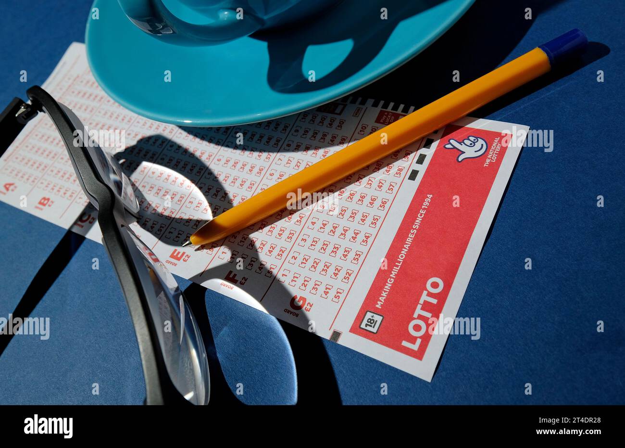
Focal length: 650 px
- Let me know whether the blue pen cap at 565,46 is farther from the camera than 10 centimeters.
= Yes.
- Find how much deeper point 451,59 is than point 468,248 in this image. Report lengths in centimetres. No need to be exact. Just the number.
= 3
- Range to the orange pen at 395,135 in centimetres? No need to be exact. Just the number.
= 20
- Please give distance of the orange pen at 395,135 from point 468,248. Report lengths in centimetres. No need to be exact. Just the number.
= 4
- Guess how far point 145,100 is from the lens. Report lengths in centimetres. No need to be exact. Just the number.
= 21
- From the camera, how far is point 18,254 in centimetres? No need to be exact. Just the number.
= 23
- Please give distance of point 451,59 from the blue pen cap at 565,46. Report lengths in centimetres. No need to be exact. Just the number.
= 4
